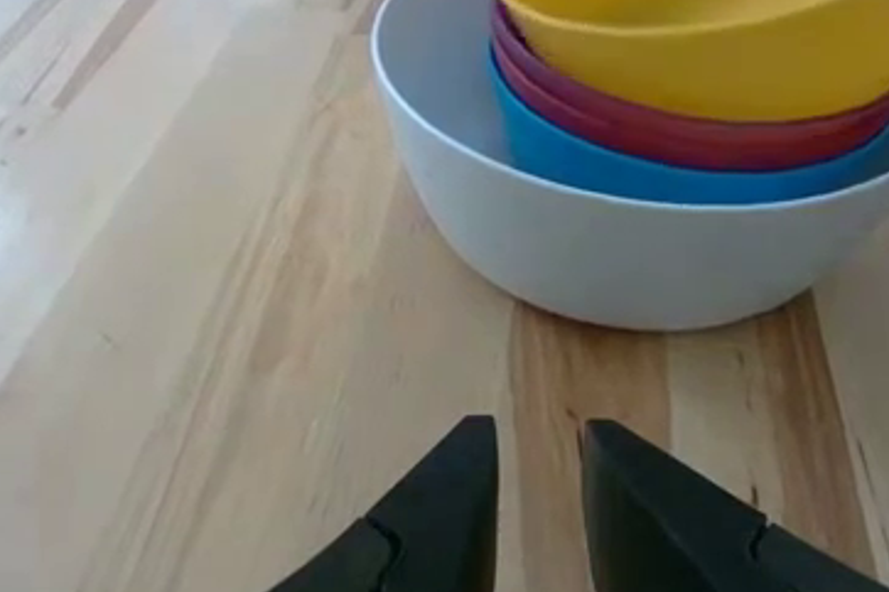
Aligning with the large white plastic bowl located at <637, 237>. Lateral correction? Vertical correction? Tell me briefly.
2.6 cm right and 1.4 cm up.
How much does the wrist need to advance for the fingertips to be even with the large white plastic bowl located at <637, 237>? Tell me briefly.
Approx. 7.9 cm.
